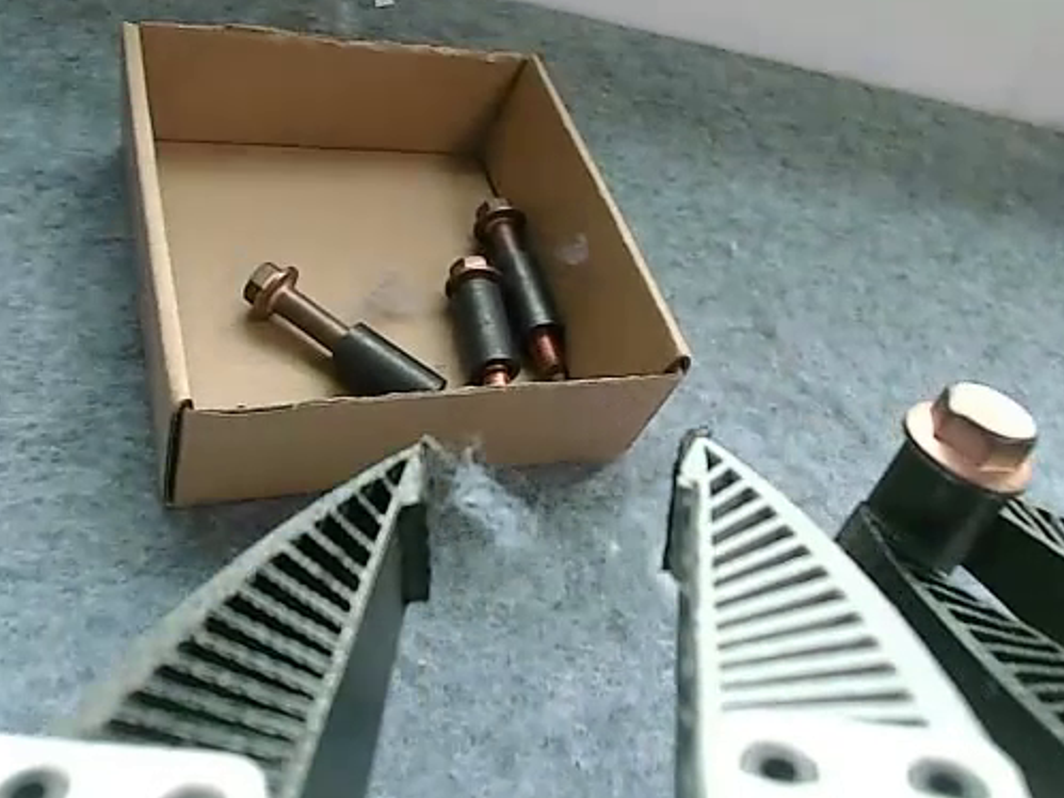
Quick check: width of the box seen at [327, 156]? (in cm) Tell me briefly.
Width-wise, the box seen at [327, 156] comes in at 15.3cm.
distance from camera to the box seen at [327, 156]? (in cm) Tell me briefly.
In camera coordinates, the box seen at [327, 156] has a depth of 37.3cm.
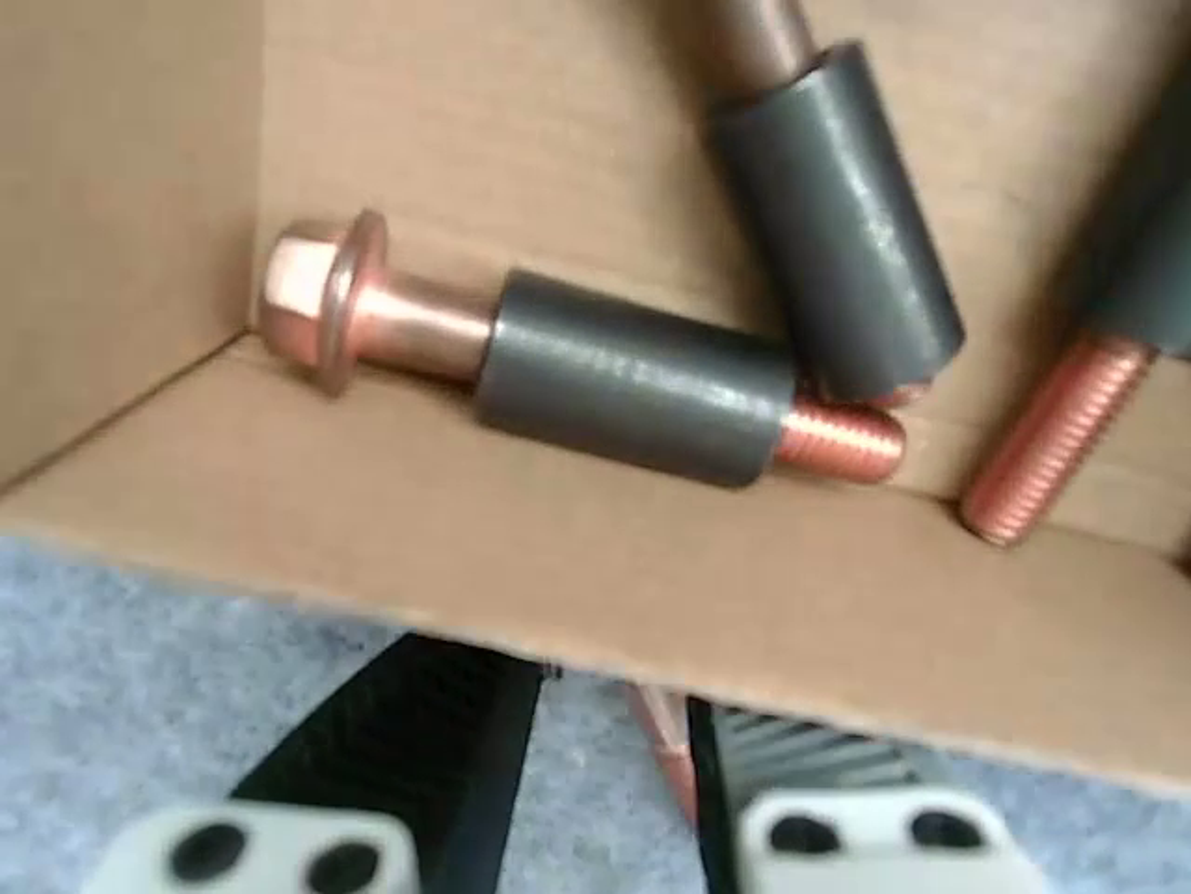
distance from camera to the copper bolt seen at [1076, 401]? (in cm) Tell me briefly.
In camera coordinates, the copper bolt seen at [1076, 401] has a depth of 10.1cm.
